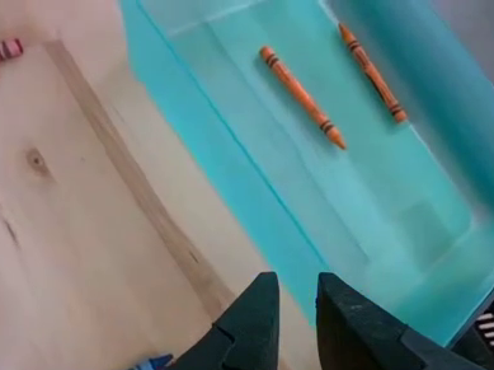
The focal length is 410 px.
1. Which is closer to the robot gripper's fingertips: the blue crayon near 142,369, or the teal tray near 413,214?
The blue crayon.
2. Straight-line check: does the orange crayon near 291,83 lie more than 10 centimeters from the fingertips?
Yes.
